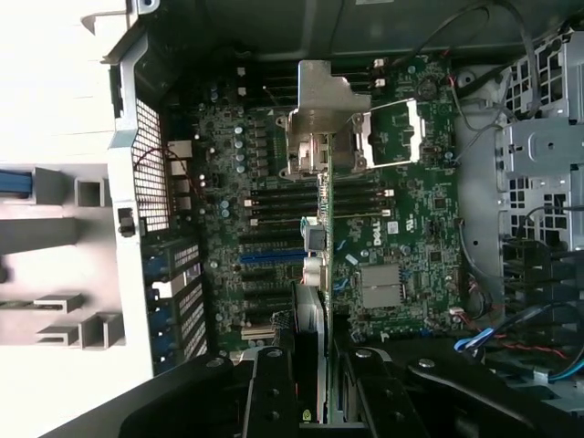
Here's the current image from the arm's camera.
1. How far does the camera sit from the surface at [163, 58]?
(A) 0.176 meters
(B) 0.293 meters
(B) 0.293 meters
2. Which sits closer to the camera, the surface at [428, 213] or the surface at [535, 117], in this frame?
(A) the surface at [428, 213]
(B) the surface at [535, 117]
(B) the surface at [535, 117]
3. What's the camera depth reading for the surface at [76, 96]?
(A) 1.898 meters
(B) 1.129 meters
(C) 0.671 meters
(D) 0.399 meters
(D) 0.399 meters
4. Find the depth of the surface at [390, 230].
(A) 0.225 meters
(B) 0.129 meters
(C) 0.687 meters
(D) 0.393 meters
(D) 0.393 meters
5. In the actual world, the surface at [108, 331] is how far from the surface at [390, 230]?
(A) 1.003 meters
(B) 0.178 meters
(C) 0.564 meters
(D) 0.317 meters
(D) 0.317 meters
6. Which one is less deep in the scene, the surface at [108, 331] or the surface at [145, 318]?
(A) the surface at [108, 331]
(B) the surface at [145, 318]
(B) the surface at [145, 318]
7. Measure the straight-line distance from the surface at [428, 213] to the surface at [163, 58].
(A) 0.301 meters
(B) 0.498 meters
(A) 0.301 meters
